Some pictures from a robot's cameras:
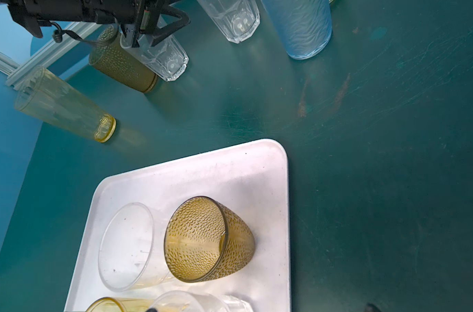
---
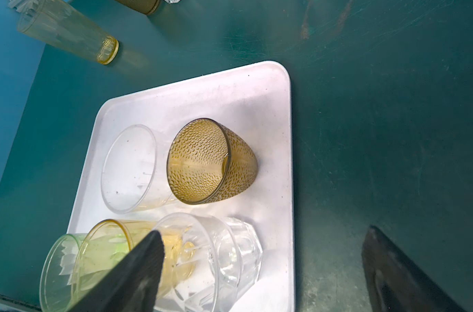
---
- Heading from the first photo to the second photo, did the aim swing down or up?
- Down
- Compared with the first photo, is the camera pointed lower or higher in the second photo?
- Lower
